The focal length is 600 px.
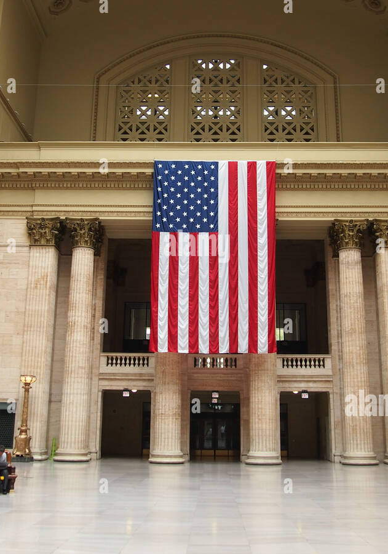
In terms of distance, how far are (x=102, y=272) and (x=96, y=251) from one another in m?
0.90

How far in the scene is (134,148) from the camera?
71.3ft

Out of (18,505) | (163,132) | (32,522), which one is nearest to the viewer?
(32,522)

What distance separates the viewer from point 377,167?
815 inches

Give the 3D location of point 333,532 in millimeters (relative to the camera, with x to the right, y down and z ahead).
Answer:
(1851, 3380, 7990)

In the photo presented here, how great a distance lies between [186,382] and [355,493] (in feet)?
33.1

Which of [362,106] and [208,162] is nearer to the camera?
[208,162]

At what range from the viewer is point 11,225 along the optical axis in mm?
21309

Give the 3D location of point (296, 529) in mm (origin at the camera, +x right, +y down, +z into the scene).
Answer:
(1398, 3449, 8254)

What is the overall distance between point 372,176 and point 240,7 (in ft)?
36.1

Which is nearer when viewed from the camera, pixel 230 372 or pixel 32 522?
pixel 32 522

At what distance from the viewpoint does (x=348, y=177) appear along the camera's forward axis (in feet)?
68.7

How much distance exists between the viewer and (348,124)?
25322 mm

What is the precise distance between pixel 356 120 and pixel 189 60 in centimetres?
761

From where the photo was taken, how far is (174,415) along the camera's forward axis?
65.8 ft

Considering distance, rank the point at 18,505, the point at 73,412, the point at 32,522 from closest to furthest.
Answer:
the point at 32,522 → the point at 18,505 → the point at 73,412

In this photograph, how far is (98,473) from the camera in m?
16.2

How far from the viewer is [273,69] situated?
2613 cm

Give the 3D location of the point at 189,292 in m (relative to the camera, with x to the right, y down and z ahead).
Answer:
(-0.16, 0.49, 19.77)

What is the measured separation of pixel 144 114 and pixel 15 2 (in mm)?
6562

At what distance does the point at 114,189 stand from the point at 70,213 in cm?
177

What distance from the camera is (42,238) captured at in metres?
21.0

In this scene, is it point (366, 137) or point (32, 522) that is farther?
point (366, 137)
